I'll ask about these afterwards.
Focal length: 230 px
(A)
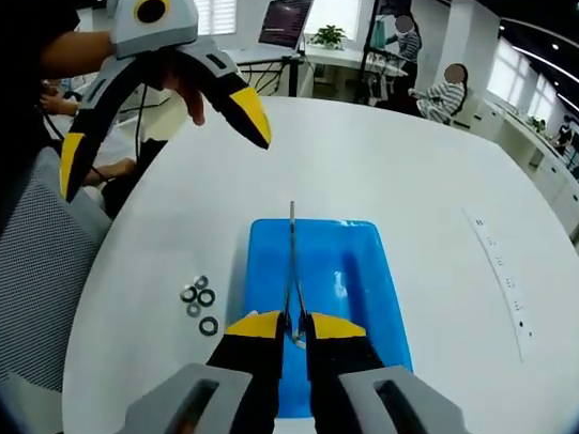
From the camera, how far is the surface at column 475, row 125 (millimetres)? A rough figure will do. Around 2816 millimetres
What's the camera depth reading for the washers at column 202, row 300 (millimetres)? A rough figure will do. Around 204 millimetres
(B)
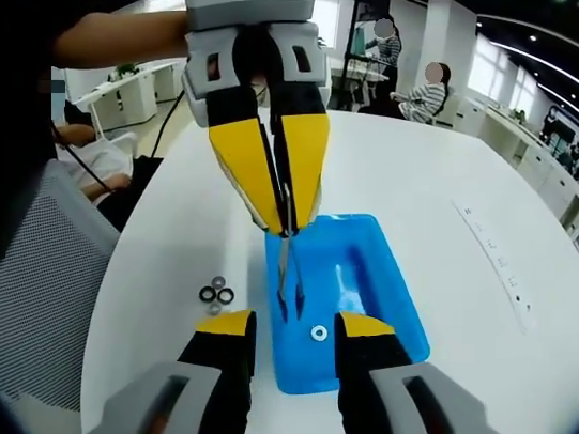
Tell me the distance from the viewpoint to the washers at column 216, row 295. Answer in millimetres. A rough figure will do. Around 222 millimetres
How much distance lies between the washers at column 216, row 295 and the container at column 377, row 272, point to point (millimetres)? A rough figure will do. Around 172 millimetres
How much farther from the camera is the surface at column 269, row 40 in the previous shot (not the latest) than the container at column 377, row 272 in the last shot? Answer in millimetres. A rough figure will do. 469 millimetres
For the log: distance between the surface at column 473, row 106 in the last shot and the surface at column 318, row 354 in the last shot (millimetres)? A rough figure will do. Around 3364 millimetres
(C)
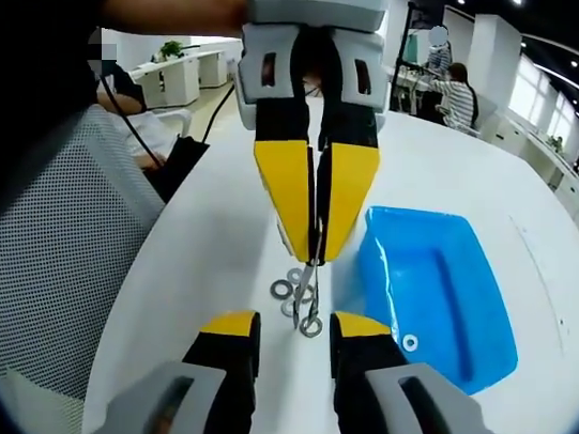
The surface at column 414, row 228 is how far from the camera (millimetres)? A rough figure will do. Around 199 millimetres
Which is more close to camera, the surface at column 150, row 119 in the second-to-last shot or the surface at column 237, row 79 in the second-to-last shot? The surface at column 237, row 79 in the second-to-last shot
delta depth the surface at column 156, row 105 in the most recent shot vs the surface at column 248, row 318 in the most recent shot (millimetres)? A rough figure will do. Around 2743 millimetres
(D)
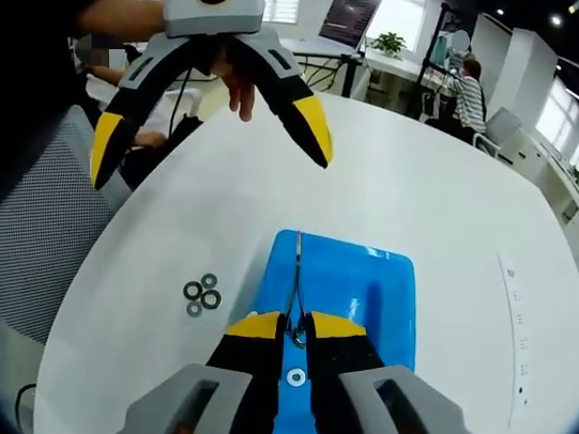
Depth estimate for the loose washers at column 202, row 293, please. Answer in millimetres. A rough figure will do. Around 194 millimetres
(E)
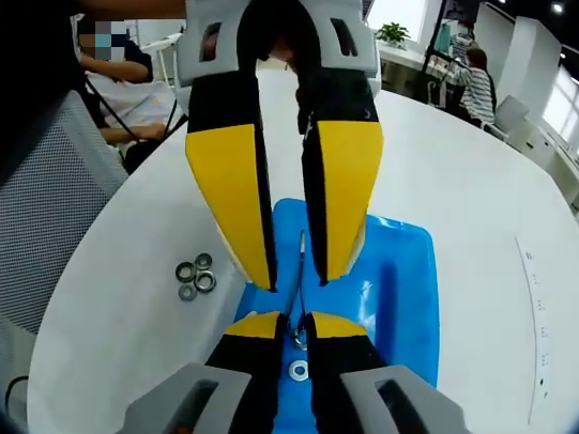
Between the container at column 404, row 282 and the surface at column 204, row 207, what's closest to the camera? The container at column 404, row 282
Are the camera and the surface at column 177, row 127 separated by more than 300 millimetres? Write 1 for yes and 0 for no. 1
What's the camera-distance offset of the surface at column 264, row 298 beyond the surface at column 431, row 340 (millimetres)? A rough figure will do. Around 63 millimetres
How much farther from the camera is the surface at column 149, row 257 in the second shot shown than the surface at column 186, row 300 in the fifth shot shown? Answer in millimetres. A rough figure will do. 86 millimetres
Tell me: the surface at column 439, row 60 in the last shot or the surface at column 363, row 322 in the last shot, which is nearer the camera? The surface at column 363, row 322 in the last shot
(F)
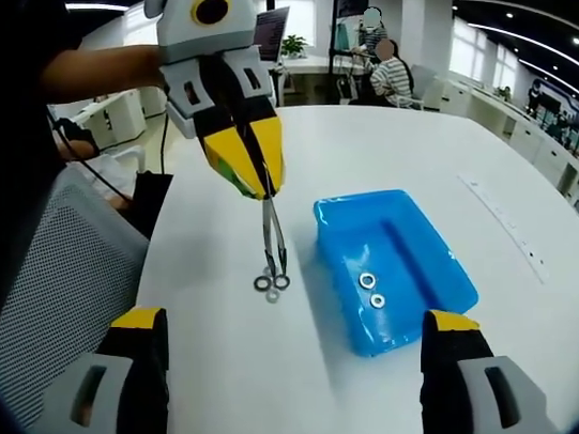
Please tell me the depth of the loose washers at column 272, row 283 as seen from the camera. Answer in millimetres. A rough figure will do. Around 232 millimetres
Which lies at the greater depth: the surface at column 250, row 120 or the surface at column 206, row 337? The surface at column 206, row 337
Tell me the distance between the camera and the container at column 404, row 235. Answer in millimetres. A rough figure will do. Around 259 millimetres
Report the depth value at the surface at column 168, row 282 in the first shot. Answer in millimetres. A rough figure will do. Around 213 millimetres
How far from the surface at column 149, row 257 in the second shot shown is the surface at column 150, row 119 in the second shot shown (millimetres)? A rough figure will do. Around 3388 millimetres
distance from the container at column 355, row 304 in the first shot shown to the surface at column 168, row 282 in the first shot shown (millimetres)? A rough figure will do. Around 198 millimetres
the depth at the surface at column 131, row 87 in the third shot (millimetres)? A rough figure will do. Around 585 millimetres
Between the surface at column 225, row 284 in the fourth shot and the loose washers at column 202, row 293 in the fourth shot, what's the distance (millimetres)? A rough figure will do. Around 24 millimetres
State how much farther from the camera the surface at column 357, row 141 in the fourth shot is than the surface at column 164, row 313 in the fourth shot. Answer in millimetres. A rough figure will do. Around 231 millimetres
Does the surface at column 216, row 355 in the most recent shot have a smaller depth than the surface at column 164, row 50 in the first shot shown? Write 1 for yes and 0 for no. 0
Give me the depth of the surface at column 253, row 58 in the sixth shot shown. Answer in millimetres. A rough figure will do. Around 149 millimetres
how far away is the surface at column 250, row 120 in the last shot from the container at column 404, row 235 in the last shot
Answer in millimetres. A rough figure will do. Around 228 millimetres
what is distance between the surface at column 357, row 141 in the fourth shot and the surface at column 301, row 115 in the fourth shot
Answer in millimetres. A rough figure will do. Around 307 millimetres
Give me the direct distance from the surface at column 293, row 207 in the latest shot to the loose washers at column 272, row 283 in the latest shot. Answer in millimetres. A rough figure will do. Around 123 millimetres
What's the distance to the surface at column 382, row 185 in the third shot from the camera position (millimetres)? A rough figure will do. Around 307 millimetres
